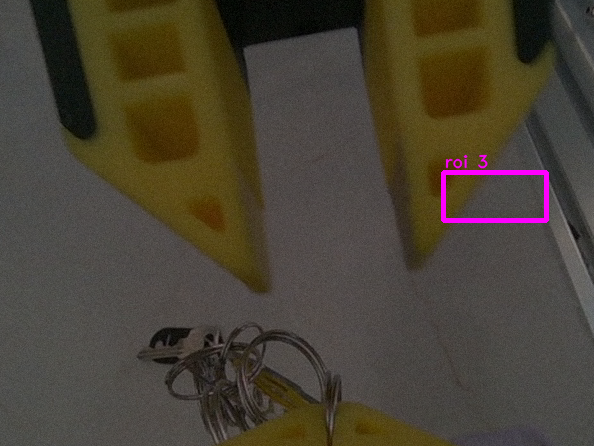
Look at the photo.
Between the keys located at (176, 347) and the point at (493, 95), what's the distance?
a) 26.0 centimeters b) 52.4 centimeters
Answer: a
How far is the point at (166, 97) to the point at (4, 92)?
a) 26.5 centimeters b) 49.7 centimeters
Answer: b
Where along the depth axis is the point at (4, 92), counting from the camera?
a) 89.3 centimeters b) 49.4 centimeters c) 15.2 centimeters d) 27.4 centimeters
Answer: b
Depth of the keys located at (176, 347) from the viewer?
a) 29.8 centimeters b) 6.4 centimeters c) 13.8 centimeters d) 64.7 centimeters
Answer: a
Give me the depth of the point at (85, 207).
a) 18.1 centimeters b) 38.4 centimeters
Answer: b
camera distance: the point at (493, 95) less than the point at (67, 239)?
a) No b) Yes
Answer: b
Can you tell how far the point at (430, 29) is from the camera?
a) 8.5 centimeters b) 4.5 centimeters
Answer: a
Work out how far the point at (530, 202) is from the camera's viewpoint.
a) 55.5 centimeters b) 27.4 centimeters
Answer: b
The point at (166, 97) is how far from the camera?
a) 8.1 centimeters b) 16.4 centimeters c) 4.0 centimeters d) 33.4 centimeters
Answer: a
